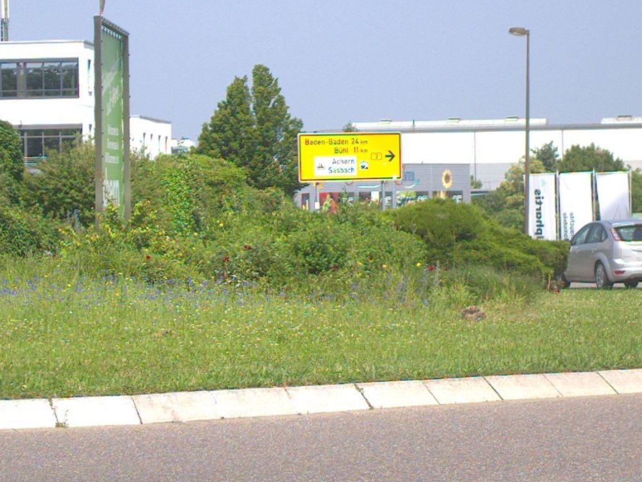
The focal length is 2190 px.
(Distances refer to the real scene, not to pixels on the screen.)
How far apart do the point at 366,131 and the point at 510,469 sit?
39.2 m

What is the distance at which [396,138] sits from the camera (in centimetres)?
5045

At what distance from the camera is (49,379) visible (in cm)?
1348

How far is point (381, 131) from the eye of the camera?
165 feet

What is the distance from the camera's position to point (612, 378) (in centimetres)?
1491

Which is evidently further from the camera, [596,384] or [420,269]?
[420,269]

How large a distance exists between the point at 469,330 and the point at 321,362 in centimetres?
313

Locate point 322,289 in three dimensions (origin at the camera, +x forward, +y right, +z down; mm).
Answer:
(20914, 13, 467)

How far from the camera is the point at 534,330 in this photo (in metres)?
18.1

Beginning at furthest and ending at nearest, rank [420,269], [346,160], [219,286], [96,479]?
[346,160] > [420,269] > [219,286] > [96,479]

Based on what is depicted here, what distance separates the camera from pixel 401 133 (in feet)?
166

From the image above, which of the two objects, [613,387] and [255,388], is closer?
[255,388]

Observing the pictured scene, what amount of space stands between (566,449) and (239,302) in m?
7.19

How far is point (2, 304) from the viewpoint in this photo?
1783 centimetres

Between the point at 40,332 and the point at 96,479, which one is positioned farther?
the point at 40,332

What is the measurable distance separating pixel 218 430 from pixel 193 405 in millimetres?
645

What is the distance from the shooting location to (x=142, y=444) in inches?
474

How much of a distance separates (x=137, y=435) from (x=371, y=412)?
1.86 metres

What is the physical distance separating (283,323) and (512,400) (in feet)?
14.7

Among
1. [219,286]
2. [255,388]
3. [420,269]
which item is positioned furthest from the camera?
[420,269]

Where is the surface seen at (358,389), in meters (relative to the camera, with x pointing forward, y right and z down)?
(13.79, 0.24, 0.93)

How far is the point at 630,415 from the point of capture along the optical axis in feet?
44.9

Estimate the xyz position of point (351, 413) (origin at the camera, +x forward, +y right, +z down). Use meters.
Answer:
(13.61, 0.19, 1.06)
